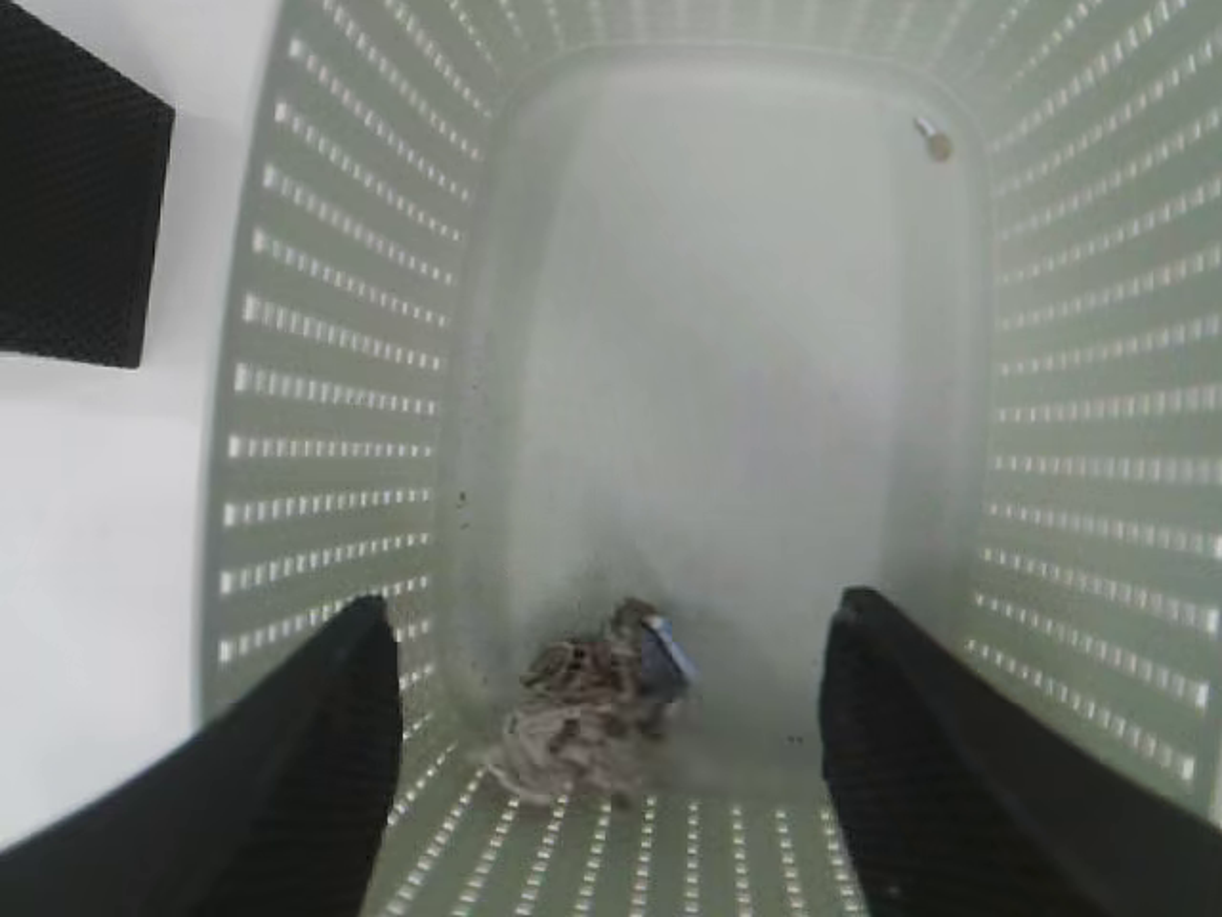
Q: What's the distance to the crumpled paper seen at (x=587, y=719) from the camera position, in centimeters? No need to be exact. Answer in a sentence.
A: From where the picture was taken, the crumpled paper seen at (x=587, y=719) is about 22 centimeters away.
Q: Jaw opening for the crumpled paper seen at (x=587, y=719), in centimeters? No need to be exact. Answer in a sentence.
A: The true width of the crumpled paper seen at (x=587, y=719) is 4 centimeters.
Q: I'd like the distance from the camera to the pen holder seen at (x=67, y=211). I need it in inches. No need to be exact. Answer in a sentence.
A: The pen holder seen at (x=67, y=211) has a depth from the camera of 8 inches.
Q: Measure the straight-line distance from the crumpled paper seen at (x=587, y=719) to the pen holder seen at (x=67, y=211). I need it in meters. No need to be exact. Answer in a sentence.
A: Measured in 3D, the distance from the crumpled paper seen at (x=587, y=719) to the pen holder seen at (x=67, y=211) is 0.17 meters.
